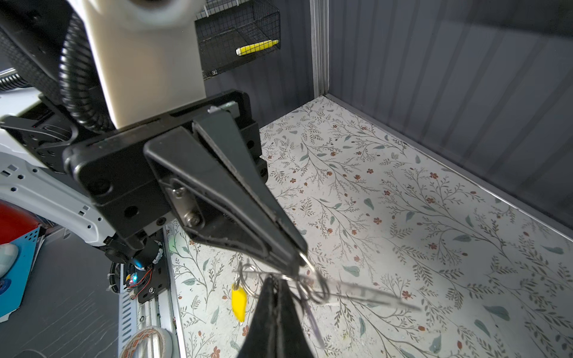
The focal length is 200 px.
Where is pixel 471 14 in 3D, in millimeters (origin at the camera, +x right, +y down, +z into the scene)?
(369, -284, 379)

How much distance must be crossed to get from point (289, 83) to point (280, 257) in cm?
81.6

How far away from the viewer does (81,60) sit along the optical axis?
0.310 feet

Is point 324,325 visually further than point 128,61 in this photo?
Yes

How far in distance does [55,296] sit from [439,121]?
106.3 cm

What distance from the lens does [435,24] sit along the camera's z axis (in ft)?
1.427

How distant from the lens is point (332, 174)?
0.570 m

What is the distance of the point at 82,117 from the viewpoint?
102 millimetres

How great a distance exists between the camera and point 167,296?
450mm

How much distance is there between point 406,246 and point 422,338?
0.479 feet

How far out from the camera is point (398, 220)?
1.486 feet

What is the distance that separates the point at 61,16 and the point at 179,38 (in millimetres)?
78

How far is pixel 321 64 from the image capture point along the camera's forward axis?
2.599ft

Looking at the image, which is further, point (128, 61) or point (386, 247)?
point (386, 247)

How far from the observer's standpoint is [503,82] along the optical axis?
385 mm

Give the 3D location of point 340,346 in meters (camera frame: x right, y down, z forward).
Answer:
(0.107, 0.271, 0.341)

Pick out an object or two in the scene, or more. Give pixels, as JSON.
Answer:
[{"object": "yellow key", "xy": [239, 302]}, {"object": "key ring", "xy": [313, 288]}]

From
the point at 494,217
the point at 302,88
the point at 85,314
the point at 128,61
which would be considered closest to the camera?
the point at 128,61
